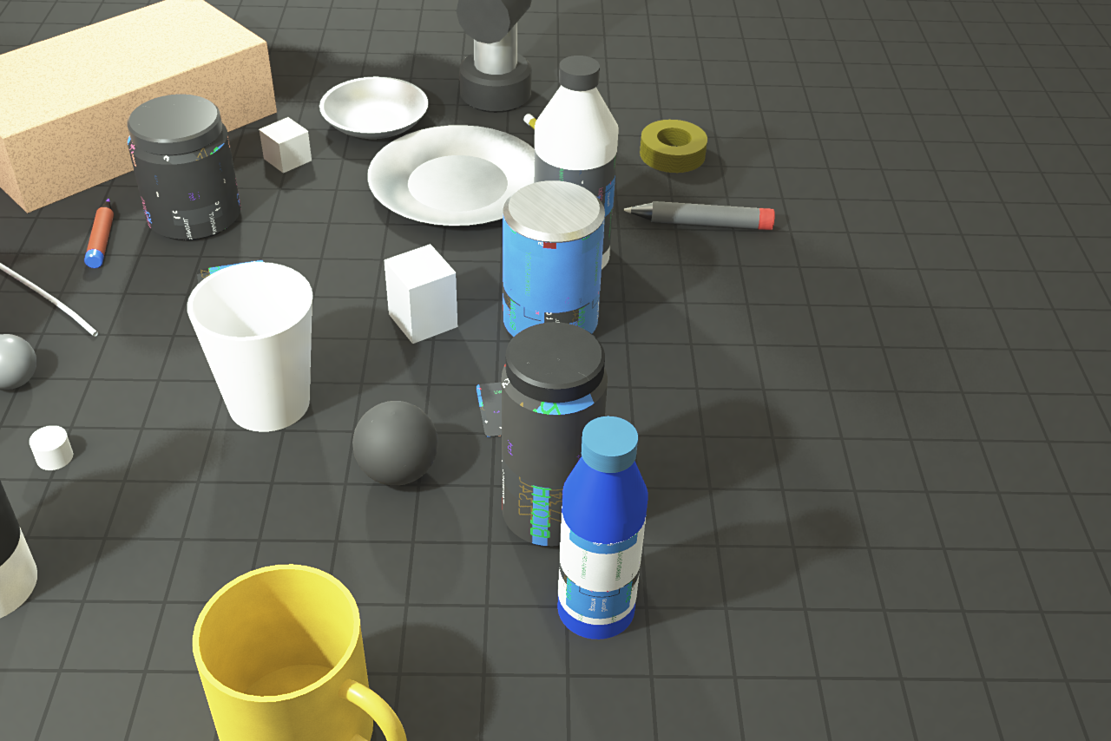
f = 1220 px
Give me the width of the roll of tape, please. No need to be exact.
60 mm.

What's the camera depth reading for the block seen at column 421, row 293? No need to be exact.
907 mm.

